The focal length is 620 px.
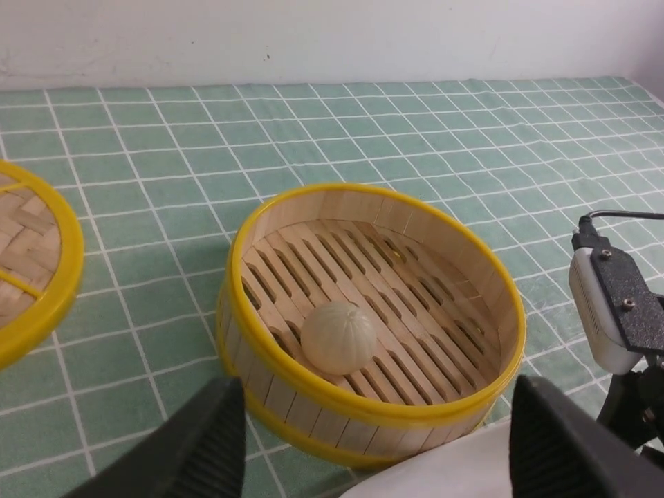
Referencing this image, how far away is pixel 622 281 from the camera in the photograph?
322mm

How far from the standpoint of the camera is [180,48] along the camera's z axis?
0.664 metres

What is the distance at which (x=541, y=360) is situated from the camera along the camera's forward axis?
521mm

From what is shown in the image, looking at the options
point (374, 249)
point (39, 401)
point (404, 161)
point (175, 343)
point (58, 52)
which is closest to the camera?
point (39, 401)

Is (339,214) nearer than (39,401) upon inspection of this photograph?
No

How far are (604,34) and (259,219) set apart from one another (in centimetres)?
76.4

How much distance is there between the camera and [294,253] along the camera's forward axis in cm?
50.3

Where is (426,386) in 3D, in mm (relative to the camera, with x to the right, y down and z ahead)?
(65, 95, 430)

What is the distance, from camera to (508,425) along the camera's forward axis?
1.441 ft

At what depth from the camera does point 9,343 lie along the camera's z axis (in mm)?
388

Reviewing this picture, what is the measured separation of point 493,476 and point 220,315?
216mm

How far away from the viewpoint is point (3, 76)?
1.973 feet

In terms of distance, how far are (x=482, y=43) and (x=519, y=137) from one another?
154 mm

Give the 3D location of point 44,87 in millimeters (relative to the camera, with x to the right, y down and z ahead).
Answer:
(-279, -157, 626)

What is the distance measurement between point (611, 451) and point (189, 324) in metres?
0.395

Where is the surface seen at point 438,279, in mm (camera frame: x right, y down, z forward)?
(90, 26, 522)

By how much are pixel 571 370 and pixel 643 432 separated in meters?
0.153

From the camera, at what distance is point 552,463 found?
0.312 feet

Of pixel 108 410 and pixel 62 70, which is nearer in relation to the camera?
pixel 108 410

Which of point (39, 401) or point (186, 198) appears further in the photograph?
point (186, 198)

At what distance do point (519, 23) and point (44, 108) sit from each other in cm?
62.0

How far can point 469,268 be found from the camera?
0.522 metres

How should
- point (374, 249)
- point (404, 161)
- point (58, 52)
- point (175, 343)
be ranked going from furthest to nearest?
point (404, 161)
point (58, 52)
point (374, 249)
point (175, 343)
